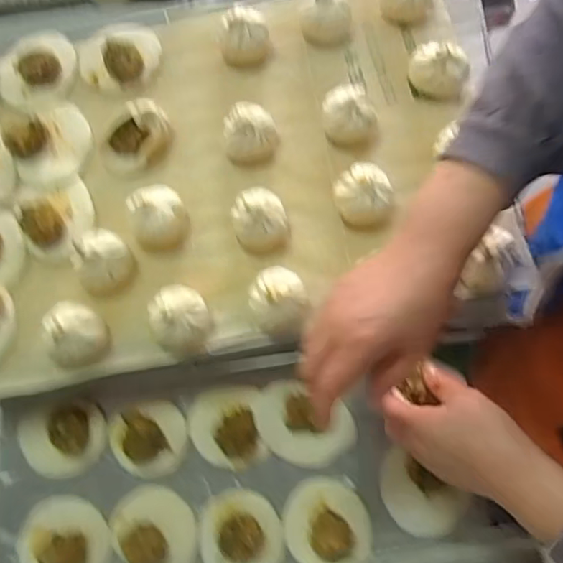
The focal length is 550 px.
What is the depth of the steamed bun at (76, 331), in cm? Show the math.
Edges: (75, 302), (75, 370)
Real span ~ 6.4 cm
Apparent span = 370 - 302 = 68 px
Distance = focal length * real span / apparent span = 550 * 6.4 / 68 = 51.8 cm
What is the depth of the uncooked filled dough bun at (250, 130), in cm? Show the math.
Edges: (250, 102), (250, 167)
Real span ~ 6.6 cm
Apparent span = 167 - 102 = 65 px
Distance = focal length * real span / apparent span = 550 * 6.6 / 65 = 55.8 cm
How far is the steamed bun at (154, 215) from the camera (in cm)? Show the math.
Edges: (158, 185), (158, 254)
Real span ~ 6.9 cm
Apparent span = 254 - 185 = 69 px
Distance = focal length * real span / apparent span = 550 * 6.9 / 69 = 55.0 cm
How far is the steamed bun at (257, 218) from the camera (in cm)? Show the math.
Edges: (260, 187), (260, 257)
Real span ~ 6.9 cm
Apparent span = 257 - 187 = 70 px
Distance = focal length * real span / apparent span = 550 * 6.9 / 70 = 54.2 cm
